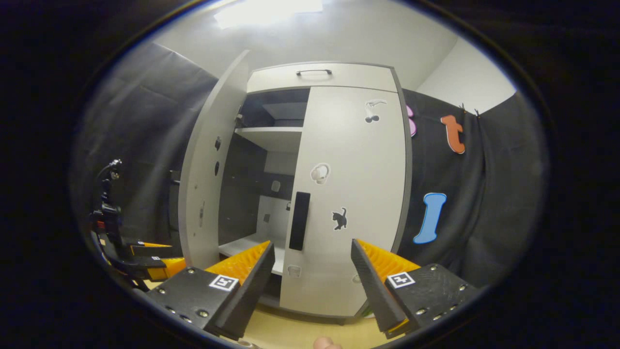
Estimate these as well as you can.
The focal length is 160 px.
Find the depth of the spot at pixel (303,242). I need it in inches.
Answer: About 13.1 inches.
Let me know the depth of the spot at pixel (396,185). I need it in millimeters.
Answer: Looks like 311 millimeters.
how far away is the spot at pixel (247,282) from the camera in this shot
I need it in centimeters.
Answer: Somewhere near 7.4 centimeters.
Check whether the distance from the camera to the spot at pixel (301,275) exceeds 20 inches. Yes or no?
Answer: No.
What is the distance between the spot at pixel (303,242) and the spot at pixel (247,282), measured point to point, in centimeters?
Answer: Roughly 27.5 centimeters.
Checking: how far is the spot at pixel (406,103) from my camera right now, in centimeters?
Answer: 65.9 centimeters or so.
